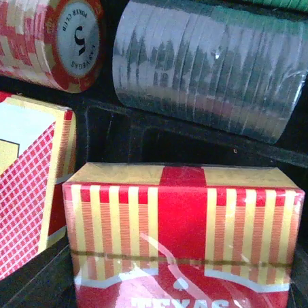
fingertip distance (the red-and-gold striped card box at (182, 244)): 1.0 in
